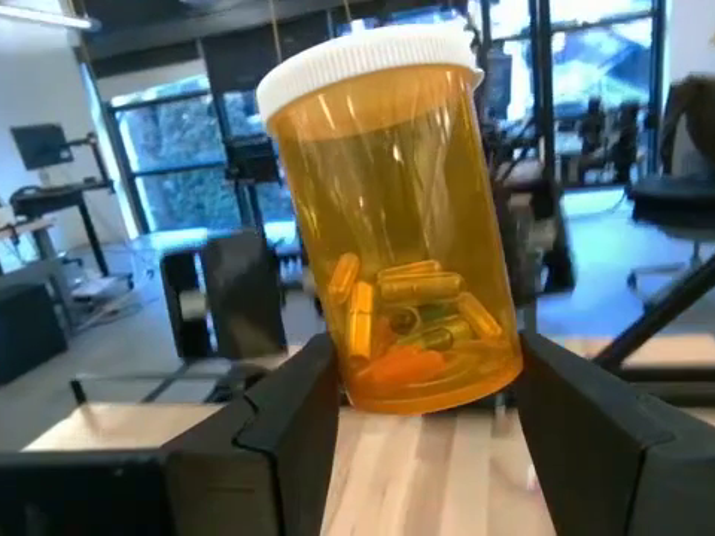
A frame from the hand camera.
- how far is point (x=483, y=353) from point (x=322, y=398) in real life
Answer in inches. Answer in a sentence.
- I'd say 1.2 inches.
- Now determine: point (x=170, y=152) or point (x=367, y=209), which is farther from the camera? Answer in a sentence.
- Point (x=170, y=152) is deeper.
- need distance point (x=383, y=70) to point (x=368, y=39)
Answer in inches. Tell me briefly.
- Somewhere around 0.2 inches.
- Quick sanity check: point (x=182, y=152) more than 300 inches out from the camera? Answer yes or no.
- No
- Any idea how far point (x=367, y=209) is from point (x=182, y=152) (inches)? Tell me briefly.
- Estimated: 208.6 inches.
